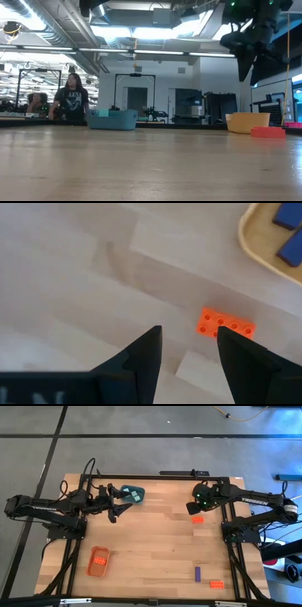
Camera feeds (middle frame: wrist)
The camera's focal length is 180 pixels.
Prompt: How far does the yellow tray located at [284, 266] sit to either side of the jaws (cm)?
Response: right by 11.9

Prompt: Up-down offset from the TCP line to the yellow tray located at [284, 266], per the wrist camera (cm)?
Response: up by 2.1

